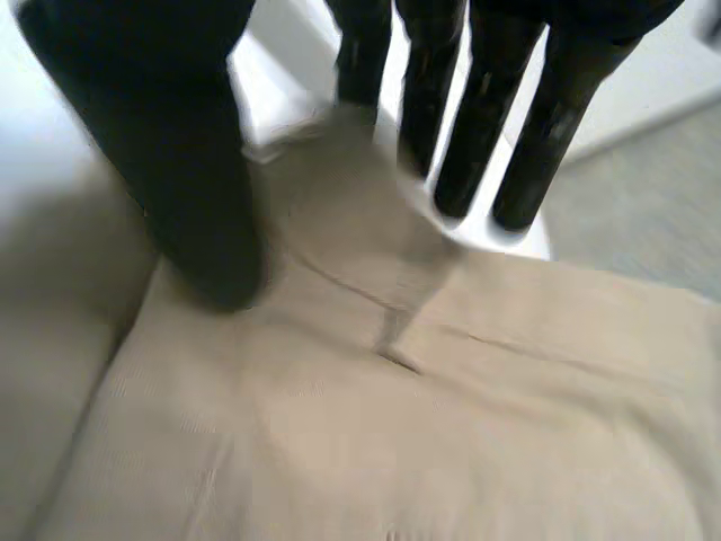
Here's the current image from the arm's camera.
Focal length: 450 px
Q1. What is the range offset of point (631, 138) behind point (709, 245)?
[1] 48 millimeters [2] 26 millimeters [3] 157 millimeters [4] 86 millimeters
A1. [3] 157 millimeters

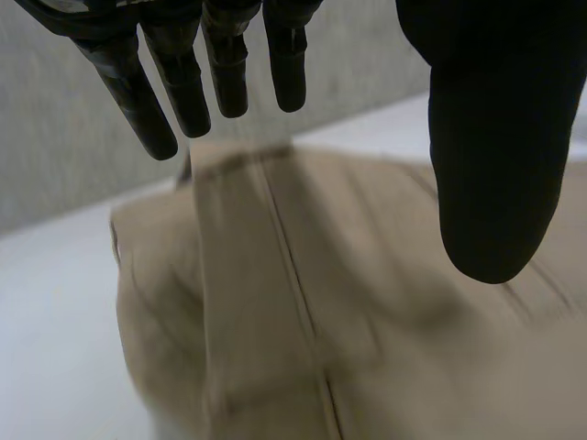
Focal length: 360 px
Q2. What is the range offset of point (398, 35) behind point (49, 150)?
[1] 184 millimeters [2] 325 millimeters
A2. [1] 184 millimeters

